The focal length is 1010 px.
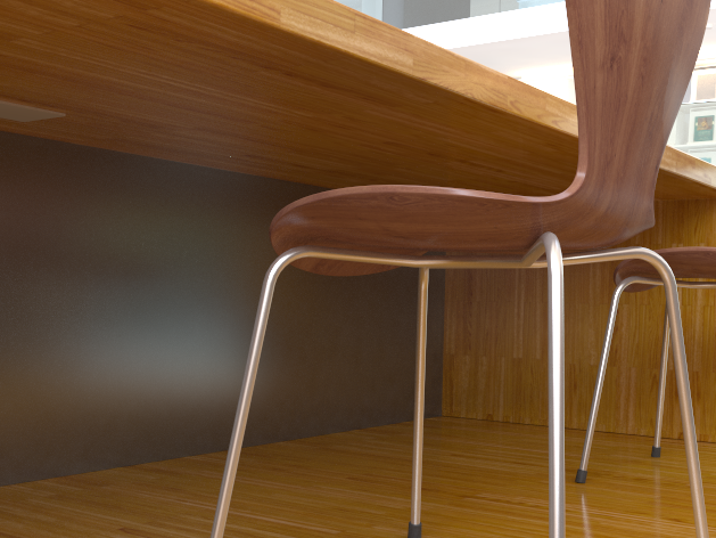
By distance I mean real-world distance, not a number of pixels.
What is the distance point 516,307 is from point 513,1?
592 centimetres

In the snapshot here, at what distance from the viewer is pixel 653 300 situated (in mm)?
2438

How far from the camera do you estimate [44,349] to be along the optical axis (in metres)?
1.61

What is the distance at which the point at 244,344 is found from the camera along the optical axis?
2.04 m

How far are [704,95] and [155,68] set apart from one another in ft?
25.8

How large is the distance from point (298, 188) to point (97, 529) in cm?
107

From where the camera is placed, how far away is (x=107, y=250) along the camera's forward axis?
1.73 metres

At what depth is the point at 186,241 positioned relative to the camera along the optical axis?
6.22 ft

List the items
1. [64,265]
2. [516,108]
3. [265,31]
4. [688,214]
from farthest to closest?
[688,214], [64,265], [516,108], [265,31]

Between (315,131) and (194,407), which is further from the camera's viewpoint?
(194,407)

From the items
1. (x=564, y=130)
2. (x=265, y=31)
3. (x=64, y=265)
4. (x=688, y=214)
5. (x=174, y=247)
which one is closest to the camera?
(x=265, y=31)

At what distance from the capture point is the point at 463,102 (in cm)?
130

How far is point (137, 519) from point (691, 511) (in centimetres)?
83

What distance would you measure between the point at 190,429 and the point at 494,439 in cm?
74

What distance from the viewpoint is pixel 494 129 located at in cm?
150

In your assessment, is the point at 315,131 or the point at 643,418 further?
the point at 643,418

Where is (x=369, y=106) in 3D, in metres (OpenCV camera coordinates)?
(0.01, -0.21, 1.33)

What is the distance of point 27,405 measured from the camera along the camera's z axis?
1.58 meters

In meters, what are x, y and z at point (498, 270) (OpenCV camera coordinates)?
(0.36, 0.01, 2.66)

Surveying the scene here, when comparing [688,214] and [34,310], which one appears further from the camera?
[688,214]

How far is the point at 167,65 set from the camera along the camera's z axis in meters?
1.10

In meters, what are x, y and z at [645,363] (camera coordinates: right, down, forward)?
(0.68, 0.22, 2.44)

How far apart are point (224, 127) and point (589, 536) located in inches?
30.3
